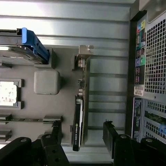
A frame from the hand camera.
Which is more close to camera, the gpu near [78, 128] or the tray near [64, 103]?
The gpu
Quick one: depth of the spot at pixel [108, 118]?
31 centimetres
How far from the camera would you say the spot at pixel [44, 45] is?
30 centimetres
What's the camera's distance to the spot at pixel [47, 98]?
29 centimetres
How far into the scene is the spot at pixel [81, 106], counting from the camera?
22 centimetres
